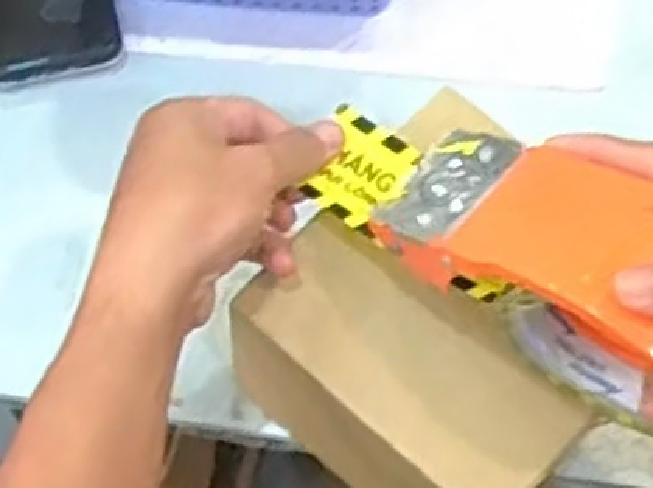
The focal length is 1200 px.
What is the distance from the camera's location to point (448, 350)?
1.721ft

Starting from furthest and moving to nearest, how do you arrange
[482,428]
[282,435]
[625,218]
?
[282,435]
[482,428]
[625,218]

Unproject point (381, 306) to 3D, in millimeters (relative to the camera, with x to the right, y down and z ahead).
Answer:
(24, 28, 529)

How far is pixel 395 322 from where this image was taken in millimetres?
527

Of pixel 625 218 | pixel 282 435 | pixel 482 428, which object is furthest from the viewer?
pixel 282 435

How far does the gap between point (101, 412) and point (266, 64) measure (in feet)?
1.122

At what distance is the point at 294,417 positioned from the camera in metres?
0.582

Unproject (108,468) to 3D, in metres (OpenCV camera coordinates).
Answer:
(-0.077, 0.079, 0.413)

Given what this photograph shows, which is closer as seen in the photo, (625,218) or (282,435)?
(625,218)

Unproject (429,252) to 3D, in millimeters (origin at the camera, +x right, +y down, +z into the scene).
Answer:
(40, 4, 477)

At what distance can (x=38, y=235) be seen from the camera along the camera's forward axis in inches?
26.21

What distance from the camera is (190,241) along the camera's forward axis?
18.20 inches

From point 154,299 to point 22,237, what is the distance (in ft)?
0.793

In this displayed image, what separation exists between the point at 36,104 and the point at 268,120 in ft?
0.676

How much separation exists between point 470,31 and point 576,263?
1.037 ft

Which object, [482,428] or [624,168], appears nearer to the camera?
[624,168]

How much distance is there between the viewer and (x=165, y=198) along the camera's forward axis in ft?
1.524

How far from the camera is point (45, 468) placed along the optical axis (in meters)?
0.401

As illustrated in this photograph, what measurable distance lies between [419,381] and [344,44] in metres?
0.262

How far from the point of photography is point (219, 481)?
104.9 centimetres

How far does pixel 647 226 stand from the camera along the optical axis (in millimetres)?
434
